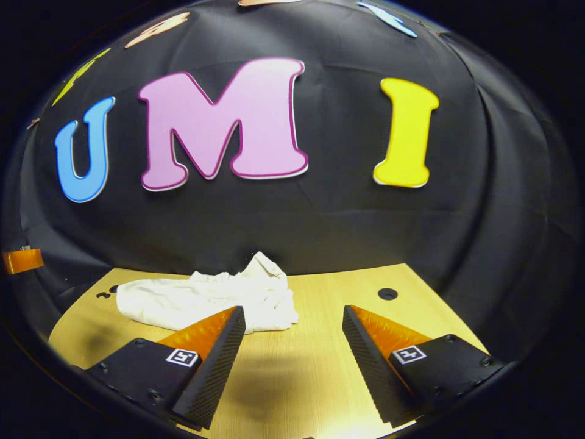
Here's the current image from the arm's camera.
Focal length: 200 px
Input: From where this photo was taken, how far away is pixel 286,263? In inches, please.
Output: Approximately 20.0 inches.
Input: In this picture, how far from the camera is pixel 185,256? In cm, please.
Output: Approximately 45.8 centimeters.
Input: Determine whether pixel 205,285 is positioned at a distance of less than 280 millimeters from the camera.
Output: Nope.
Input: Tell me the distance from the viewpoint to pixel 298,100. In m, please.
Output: Approximately 0.323 meters.
